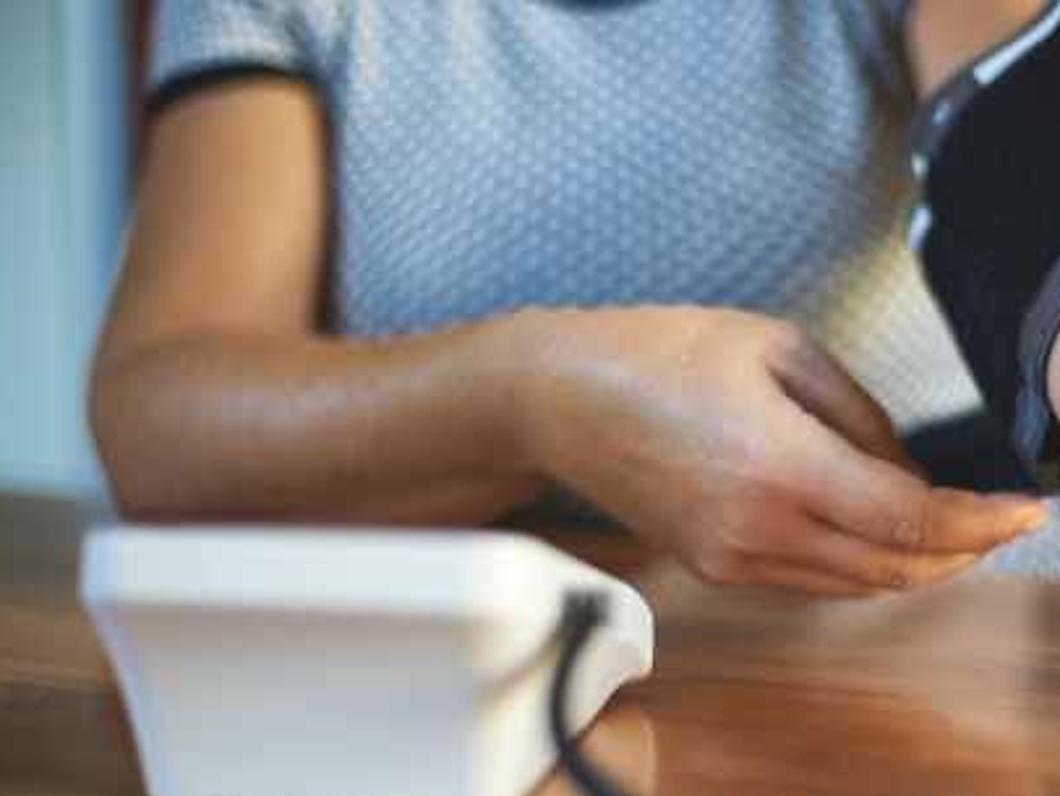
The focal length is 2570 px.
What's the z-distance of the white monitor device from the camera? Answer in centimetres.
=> 64.6 cm
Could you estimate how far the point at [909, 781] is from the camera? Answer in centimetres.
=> 68.9 cm
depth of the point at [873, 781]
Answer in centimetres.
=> 69.0 cm
